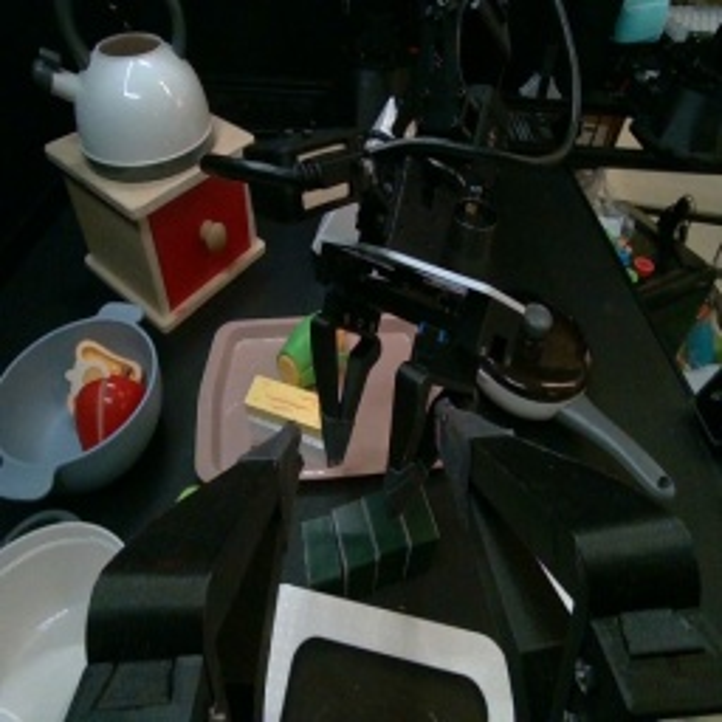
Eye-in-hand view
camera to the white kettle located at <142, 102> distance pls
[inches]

Maybe 14.7 inches.

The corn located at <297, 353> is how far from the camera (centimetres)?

Looks like 38.6 centimetres.

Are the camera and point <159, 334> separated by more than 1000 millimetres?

No.

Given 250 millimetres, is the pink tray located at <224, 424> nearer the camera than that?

No.

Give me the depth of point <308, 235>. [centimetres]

Around 56.4 centimetres.

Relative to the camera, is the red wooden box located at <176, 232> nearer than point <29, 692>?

No.

